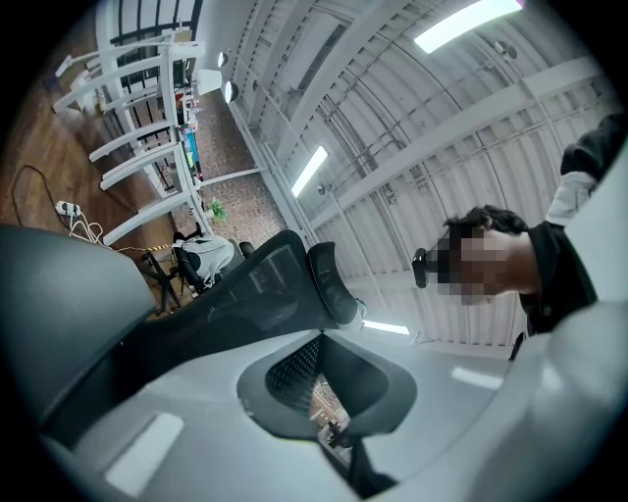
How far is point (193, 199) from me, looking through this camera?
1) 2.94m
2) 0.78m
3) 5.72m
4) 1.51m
2) 0.78m
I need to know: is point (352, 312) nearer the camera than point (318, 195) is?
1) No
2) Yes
2) Yes
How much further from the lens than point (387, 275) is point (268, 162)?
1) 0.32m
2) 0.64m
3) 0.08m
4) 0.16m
2) 0.64m
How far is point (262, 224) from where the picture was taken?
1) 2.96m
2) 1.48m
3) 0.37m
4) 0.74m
1) 2.96m
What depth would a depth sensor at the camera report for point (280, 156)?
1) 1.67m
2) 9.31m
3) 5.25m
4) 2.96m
4) 2.96m
